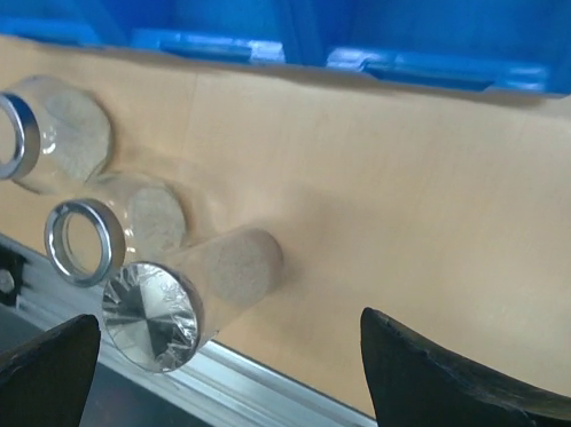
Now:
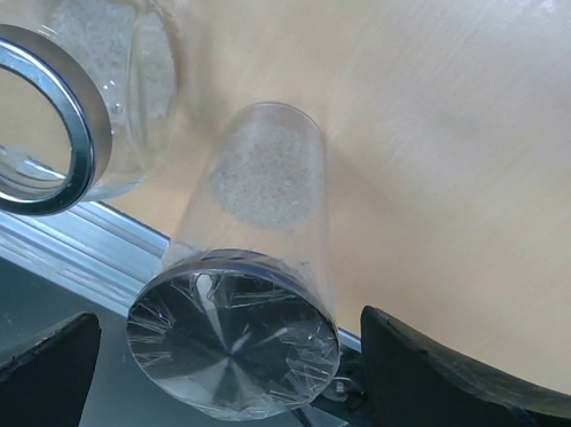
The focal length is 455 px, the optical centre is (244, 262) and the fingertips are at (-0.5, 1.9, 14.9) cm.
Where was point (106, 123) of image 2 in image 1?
[122, 240]
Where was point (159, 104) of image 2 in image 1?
[165, 234]
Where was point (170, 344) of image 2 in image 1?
[120, 316]
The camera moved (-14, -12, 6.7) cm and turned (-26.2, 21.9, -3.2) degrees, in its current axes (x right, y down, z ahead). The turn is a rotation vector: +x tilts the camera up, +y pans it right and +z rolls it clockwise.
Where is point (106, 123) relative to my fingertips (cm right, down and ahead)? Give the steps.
In image 1: (122, 240)
Lens distortion: small
With the camera's turn undone = (122, 240) rotated by (26.2, -21.9, 3.2) degrees = (-135, -44)
Parallax in x = -135 − 106 = -241 px
Pixels from centre = -135 − 244 = -379 px
Depth = (focal length × move right − pixels from centre × move ahead) ÷ parallax = (455 × (-14) − (-379) × 6.7) ÷ (-241) = (-6370 − (-2539.3)) ÷ (-241) = -3830.7 ÷ (-241) = 15.9 cm
Right of the camera = (x − centre x) × depth ÷ focal length = (106 − 244) × 15.9 ÷ 455 = -4.8 cm
Down from the camera = (y − centre y) × depth ÷ focal length = (123 − 262) × 15.9 ÷ 455 = -4.9 cm
Offset = (right, down, depth) − fingertips = (-4.8, -4.9, 15.9) − (-0.5, 1.9, 14.9) = (-4.3, -6.8, 1.0) cm
Between the fingers? no
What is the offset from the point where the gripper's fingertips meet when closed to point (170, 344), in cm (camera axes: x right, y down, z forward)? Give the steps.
In image 1: (120, 316)
Lens distortion: small
With the camera's turn undone = (120, 316) rotated by (26.2, -21.9, 3.2) degrees = (-117, 71)
Parallax in x = -117 − 170 = -287 px
Pixels from centre = -117 − 244 = -361 px
Depth = (focal length × move right − pixels from centre × move ahead) ÷ parallax = (455 × (-14) − (-361) × 6.7) ÷ (-287) = (-6370 − (-2418.7)) ÷ (-287) = -3951.3 ÷ (-287) = 13.8 cm
Right of the camera = (x − centre x) × depth ÷ focal length = (170 − 244) × 13.8 ÷ 455 = -2.2 cm
Down from the camera = (y − centre y) × depth ÷ focal length = (344 − 262) × 13.8 ÷ 455 = 2.5 cm
Offset = (right, down, depth) − fingertips = (-2.2, 2.5, 13.8) − (-0.5, 1.9, 14.9) = (-1.7, 0.6, -1.1) cm
Between the fingers? yes
